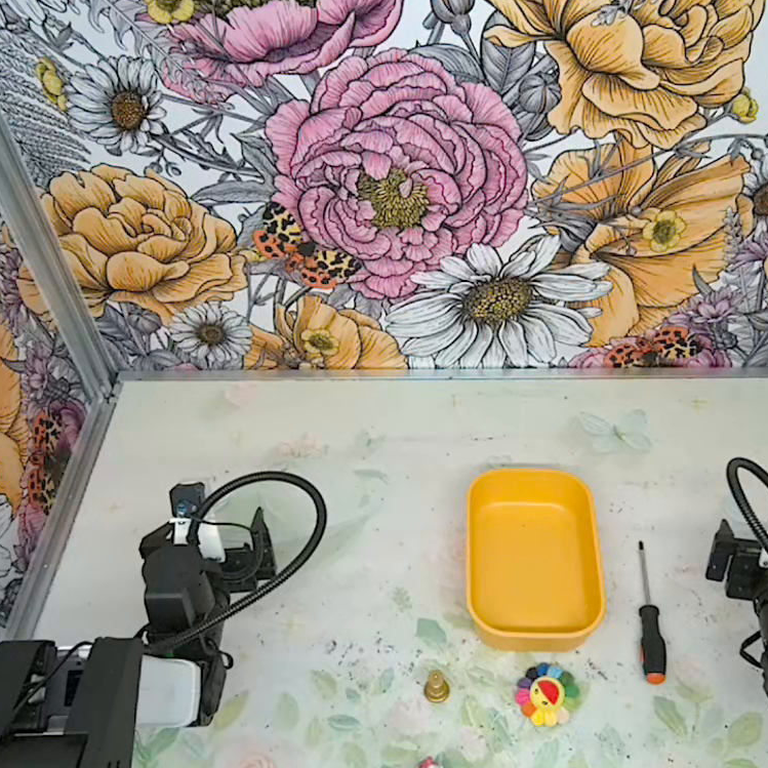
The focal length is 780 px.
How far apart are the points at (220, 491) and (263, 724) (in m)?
0.28
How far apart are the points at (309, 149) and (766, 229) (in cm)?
63.2
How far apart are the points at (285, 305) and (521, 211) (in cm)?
38.0
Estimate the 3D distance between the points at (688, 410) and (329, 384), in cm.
56.4
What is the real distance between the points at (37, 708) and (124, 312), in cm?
78.8
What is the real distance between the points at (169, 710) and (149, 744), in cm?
26.8
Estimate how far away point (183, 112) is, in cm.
95.0
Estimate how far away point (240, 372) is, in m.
1.29
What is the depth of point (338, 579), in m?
1.00
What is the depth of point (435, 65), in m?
0.91
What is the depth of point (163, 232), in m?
1.08
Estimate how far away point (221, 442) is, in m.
1.16
